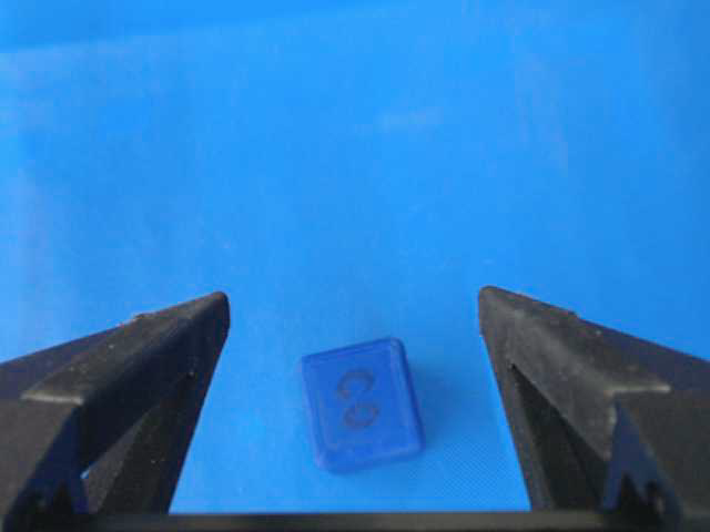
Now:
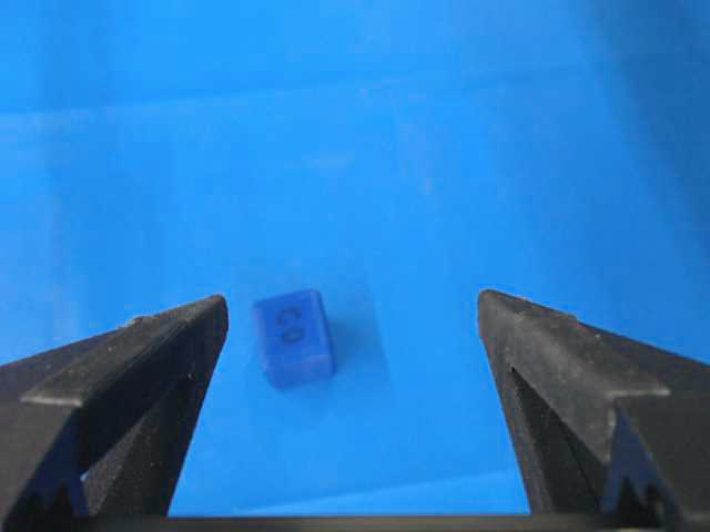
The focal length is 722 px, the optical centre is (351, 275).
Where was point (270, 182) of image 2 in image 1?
[331, 159]
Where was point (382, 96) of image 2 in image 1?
[491, 30]
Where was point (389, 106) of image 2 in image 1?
[502, 45]
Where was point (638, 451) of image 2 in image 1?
on the gripper
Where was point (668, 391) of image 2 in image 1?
on the gripper
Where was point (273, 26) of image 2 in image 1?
out of view
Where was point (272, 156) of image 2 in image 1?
[334, 121]
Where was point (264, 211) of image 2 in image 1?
[323, 202]
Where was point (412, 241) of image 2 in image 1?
[535, 249]
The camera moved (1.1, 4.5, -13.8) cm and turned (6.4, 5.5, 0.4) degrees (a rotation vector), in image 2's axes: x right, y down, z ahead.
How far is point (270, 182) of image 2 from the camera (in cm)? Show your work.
Same point in image 1: (331, 159)
Lens distortion: small
With the camera's turn undone = (331, 159) rotated by (-6.4, -5.5, -0.4) degrees = (261, 241)
Parallax in y = 241 - 182 = 59 px
Pixels from centre = 241 - 275 = -34 px
Depth = (focal length · move down - pixels from centre · move ahead) / parallax = (722 · 4.5 - (-34) · (-13.8)) / 59 = (3249 - 469.2) / 59 = 2779.8 / 59 = 47.1 cm
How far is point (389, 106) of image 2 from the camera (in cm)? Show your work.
Same point in image 1: (502, 45)
Lens distortion: small
With the camera's turn undone = (502, 45) rotated by (-6.4, -5.5, -0.4) degrees = (426, 133)
Parallax in x = 426 - 389 = 37 px
Pixels from centre = 426 - 351 = 75 px
Depth = (focal length · move right - pixels from centre · move ahead) / parallax = (722 · 1.1 - 75 · (-13.8)) / 37 = (794.2 - (-1035)) / 37 = 1829.2 / 37 = 49.4 cm
